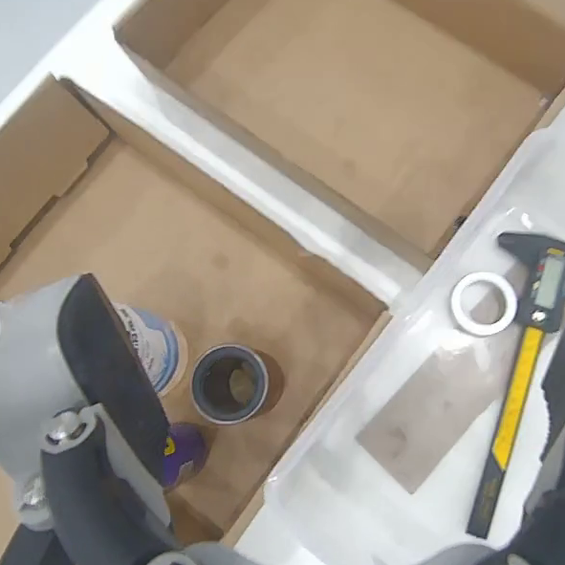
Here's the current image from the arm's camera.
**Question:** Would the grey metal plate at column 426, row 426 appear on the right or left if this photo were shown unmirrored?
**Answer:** right

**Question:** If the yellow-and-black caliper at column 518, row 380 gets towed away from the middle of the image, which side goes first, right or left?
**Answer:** right

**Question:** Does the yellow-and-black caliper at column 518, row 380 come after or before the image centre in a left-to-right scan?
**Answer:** after

